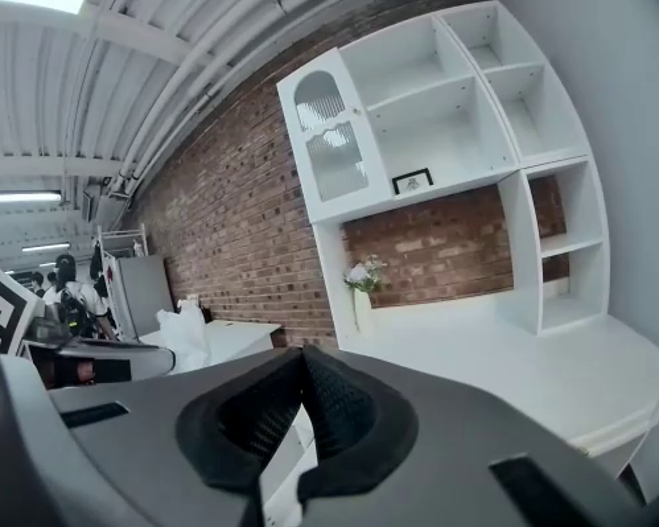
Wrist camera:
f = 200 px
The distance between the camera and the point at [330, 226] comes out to 837 millimeters.
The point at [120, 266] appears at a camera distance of 1387 millimeters.
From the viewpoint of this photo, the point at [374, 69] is 631 millimeters away.
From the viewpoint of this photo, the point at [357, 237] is 953 millimeters away.
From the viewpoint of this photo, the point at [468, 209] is 742 millimeters away.
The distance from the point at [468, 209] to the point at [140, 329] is 2797 millimeters.
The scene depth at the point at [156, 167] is 1709 millimeters.
